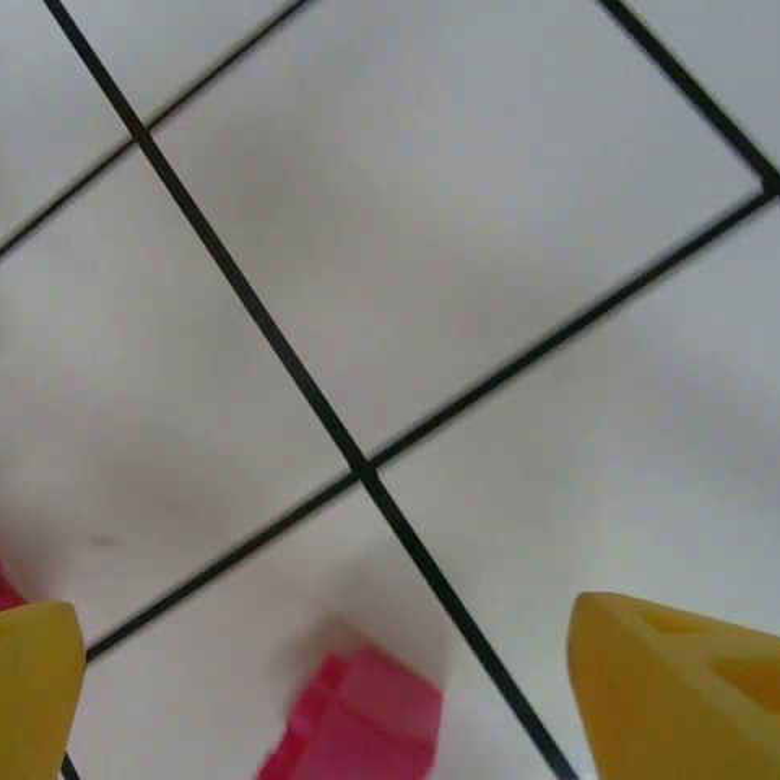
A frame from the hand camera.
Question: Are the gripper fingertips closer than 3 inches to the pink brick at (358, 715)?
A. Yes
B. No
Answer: A

